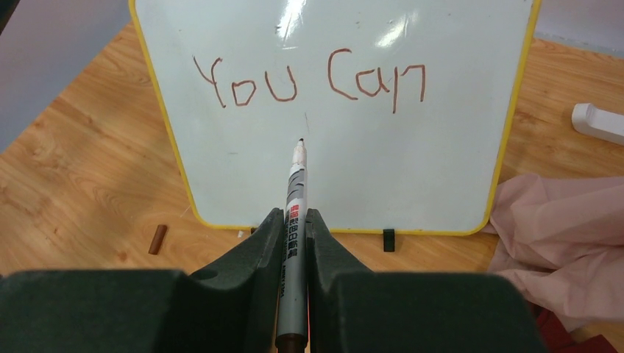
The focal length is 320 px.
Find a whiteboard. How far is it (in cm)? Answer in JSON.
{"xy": [382, 79], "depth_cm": 28.7}
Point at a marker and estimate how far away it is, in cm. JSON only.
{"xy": [295, 268], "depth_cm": 10.7}
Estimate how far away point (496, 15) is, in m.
0.250
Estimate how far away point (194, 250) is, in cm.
42.8
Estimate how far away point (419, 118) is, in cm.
29.6
